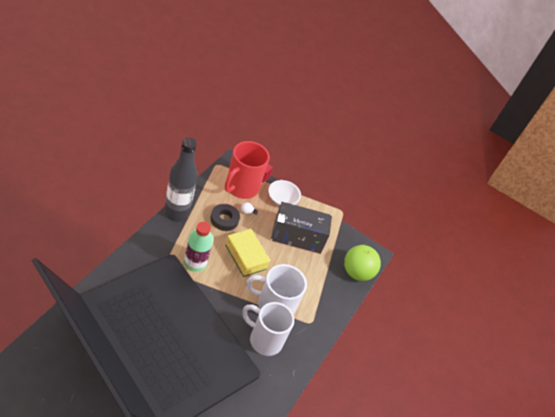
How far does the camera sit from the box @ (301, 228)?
1.48 m or so.
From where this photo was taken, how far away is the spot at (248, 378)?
I'd say 1.28 m.
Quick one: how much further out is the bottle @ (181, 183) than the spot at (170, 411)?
Estimated 0.20 m.
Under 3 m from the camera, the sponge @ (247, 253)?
Yes
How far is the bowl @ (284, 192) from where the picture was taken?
Somewhere near 1.64 m.
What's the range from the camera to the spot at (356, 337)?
Close to 2.48 m.
